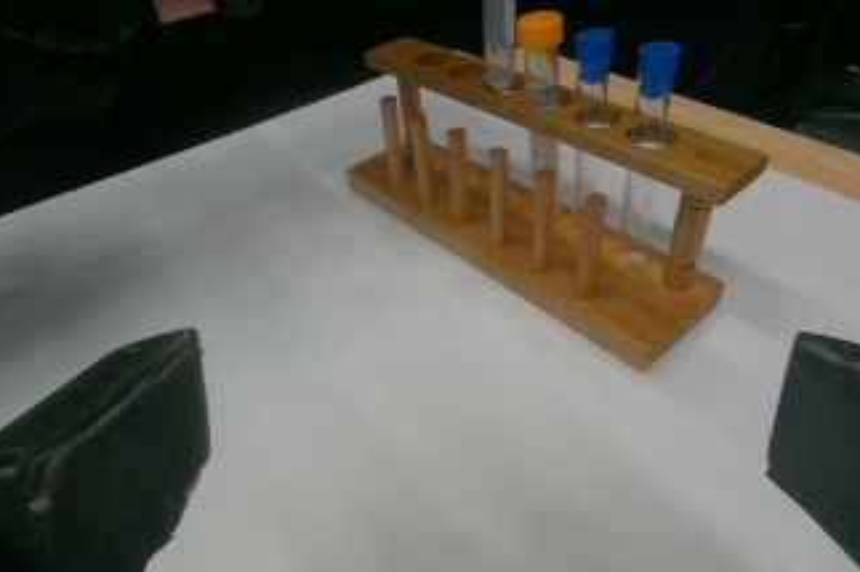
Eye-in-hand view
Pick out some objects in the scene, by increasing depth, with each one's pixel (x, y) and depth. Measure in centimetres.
- clear test tube: [658, 62]; 24.0 cm
- test tube with blue cap: [658, 62]; 24.0 cm
- clear test tube: [595, 49]; 25.6 cm
- test tube with blue cap: [595, 49]; 25.6 cm
- clear test tube: [539, 33]; 26.4 cm
- wooden test tube rack: [560, 262]; 31.2 cm

